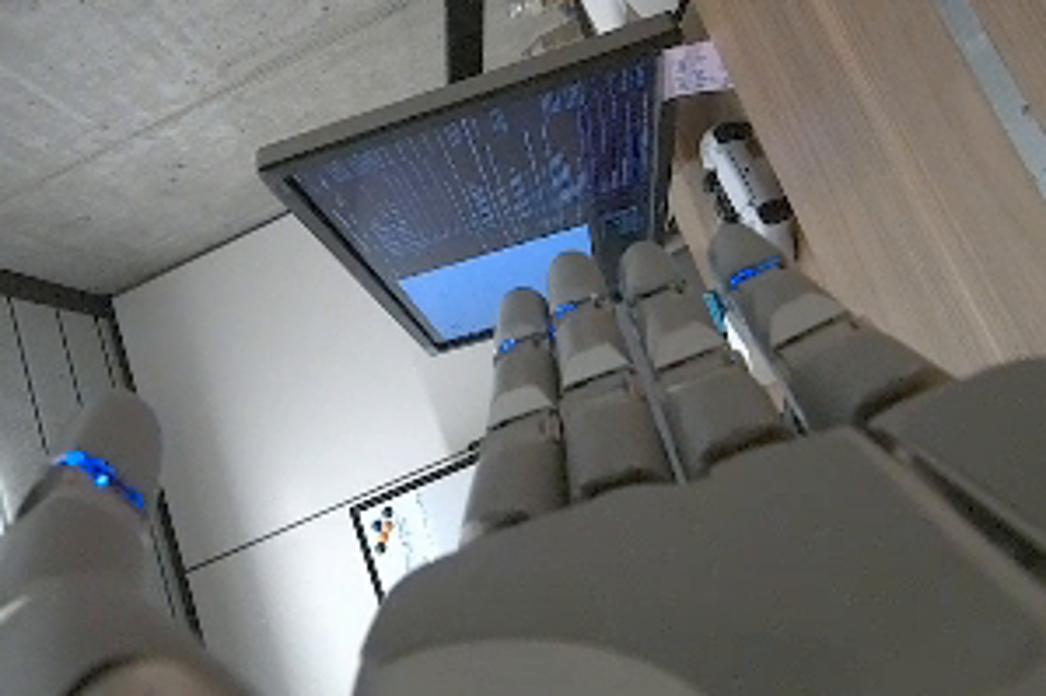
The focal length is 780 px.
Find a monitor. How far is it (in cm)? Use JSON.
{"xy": [502, 169], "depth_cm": 76.5}
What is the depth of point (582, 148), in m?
0.759
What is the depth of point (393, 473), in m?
2.309
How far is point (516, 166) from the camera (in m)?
0.764
